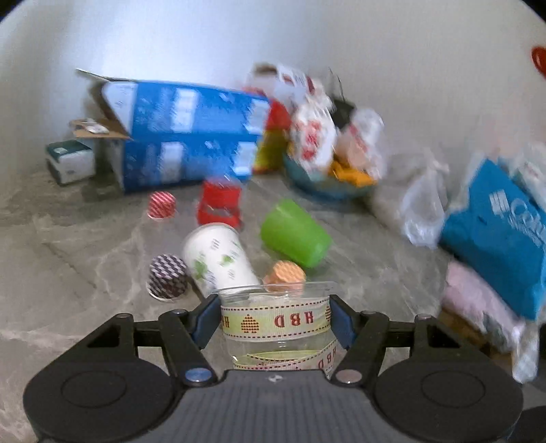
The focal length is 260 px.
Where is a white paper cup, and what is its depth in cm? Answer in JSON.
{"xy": [218, 259], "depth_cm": 24.0}
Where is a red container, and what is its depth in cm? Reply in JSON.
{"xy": [220, 204], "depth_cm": 36.1}
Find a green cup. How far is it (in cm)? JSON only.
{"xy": [295, 237], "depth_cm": 33.6}
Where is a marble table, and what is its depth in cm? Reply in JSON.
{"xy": [61, 307], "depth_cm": 19.2}
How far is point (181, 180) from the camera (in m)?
0.486
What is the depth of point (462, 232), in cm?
49.4
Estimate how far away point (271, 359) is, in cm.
12.4
